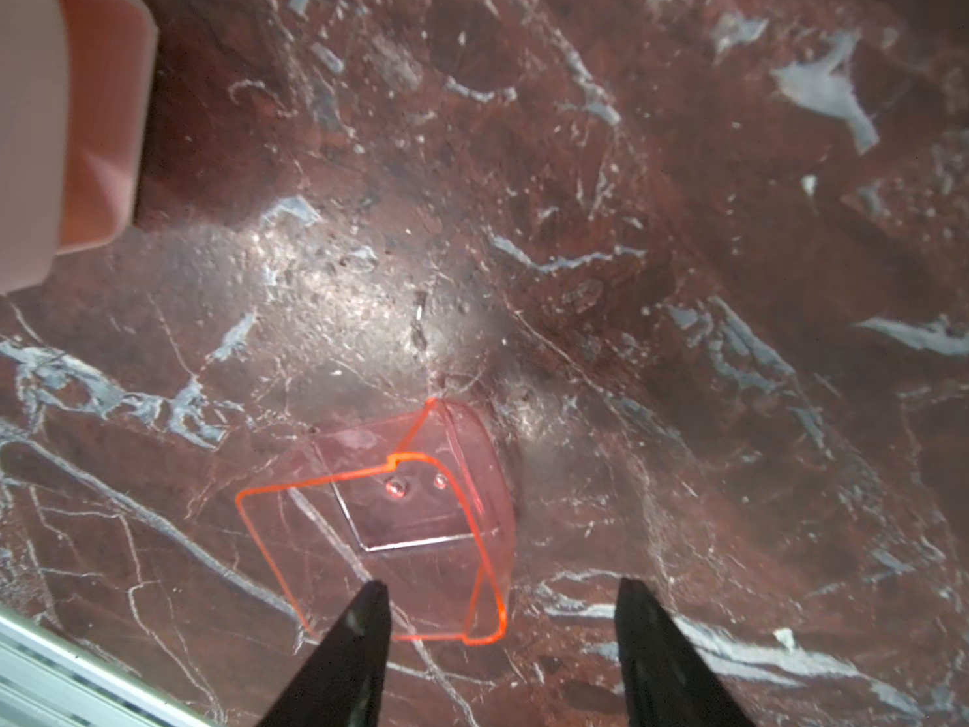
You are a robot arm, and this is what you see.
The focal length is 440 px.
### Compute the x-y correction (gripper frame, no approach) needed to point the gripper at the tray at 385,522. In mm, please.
left by 39 mm; down by 24 mm

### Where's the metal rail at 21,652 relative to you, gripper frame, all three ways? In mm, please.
left by 216 mm; down by 113 mm; forward by 56 mm

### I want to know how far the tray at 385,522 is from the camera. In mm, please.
146 mm

